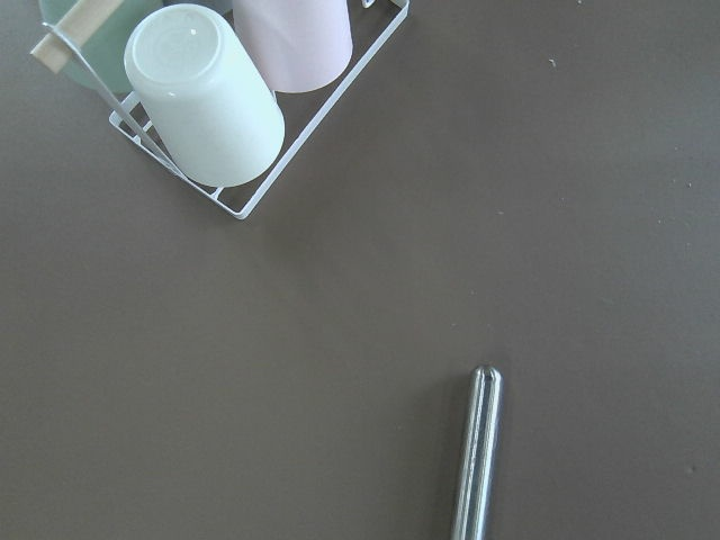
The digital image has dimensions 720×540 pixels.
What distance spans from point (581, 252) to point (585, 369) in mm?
90

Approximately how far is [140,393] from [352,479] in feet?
0.554

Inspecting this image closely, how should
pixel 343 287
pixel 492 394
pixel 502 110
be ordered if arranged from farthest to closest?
pixel 502 110
pixel 343 287
pixel 492 394

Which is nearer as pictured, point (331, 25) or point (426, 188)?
point (331, 25)

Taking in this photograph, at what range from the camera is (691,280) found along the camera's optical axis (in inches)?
16.08

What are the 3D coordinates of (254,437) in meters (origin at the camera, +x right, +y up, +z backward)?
(-0.077, -0.120, -0.383)

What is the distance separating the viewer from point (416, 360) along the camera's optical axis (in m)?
0.394

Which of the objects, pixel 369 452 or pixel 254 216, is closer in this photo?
pixel 369 452

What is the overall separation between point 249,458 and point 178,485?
5.4 centimetres

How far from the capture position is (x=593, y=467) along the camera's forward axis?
0.383 metres

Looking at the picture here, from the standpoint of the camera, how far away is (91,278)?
1.316ft

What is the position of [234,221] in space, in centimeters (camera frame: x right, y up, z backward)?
(-9.9, 4.1, -41.1)

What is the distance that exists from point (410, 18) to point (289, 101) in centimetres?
12.7

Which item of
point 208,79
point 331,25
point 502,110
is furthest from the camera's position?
point 502,110

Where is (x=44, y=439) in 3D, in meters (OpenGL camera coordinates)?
(-0.231, -0.121, -0.380)

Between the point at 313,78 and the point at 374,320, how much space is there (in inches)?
7.00

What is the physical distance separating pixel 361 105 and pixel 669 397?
12.98 inches

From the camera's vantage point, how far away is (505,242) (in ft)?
1.349

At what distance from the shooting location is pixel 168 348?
1.289ft

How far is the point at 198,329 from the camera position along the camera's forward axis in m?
0.396

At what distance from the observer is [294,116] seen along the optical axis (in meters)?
0.425

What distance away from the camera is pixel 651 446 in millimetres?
386

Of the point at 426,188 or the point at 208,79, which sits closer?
the point at 208,79
